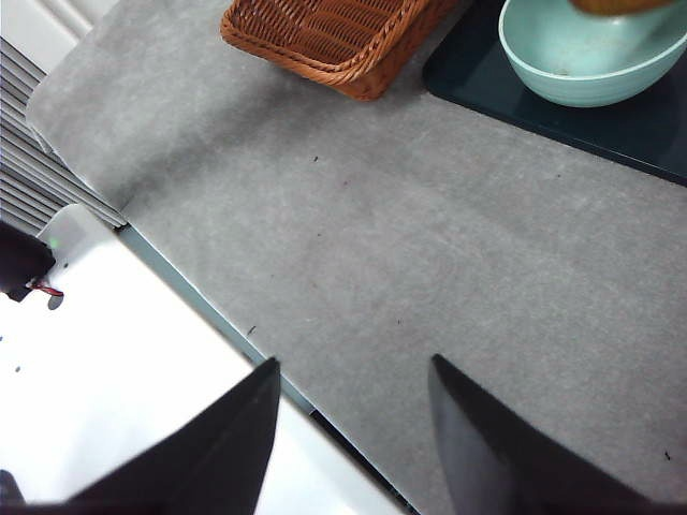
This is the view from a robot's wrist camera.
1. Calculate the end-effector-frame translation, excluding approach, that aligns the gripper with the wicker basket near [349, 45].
Left 0.3 cm, up 9.2 cm.
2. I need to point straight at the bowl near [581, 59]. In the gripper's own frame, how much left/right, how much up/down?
Right 16.8 cm, up 7.8 cm.
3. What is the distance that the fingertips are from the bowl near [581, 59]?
About 33.8 cm.
